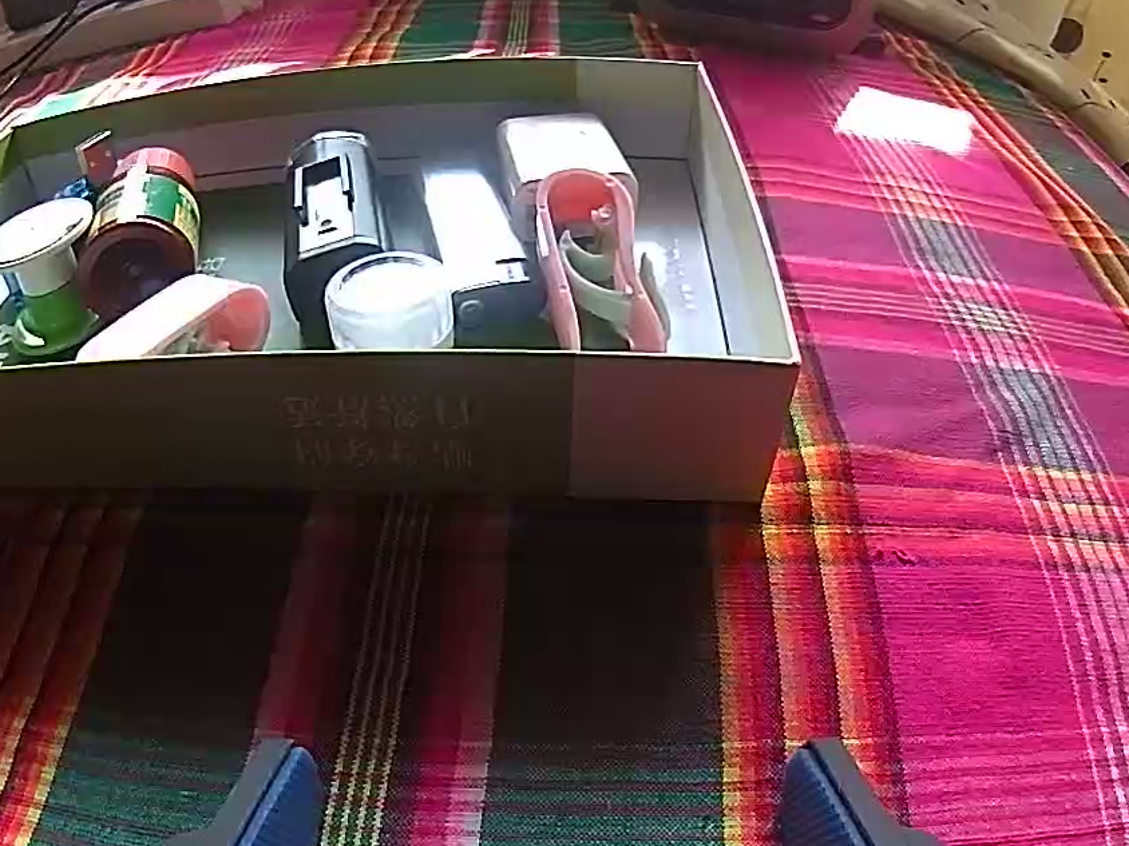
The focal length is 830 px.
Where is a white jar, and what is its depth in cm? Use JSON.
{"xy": [389, 301], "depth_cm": 16.5}
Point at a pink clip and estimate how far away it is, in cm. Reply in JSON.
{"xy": [597, 271], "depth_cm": 17.4}
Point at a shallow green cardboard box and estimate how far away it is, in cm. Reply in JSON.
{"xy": [309, 432], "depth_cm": 14.3}
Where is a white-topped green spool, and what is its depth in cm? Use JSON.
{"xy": [42, 258], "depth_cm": 16.7}
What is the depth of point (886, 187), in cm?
24.3
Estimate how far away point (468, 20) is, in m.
0.359
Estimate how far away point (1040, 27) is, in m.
0.402
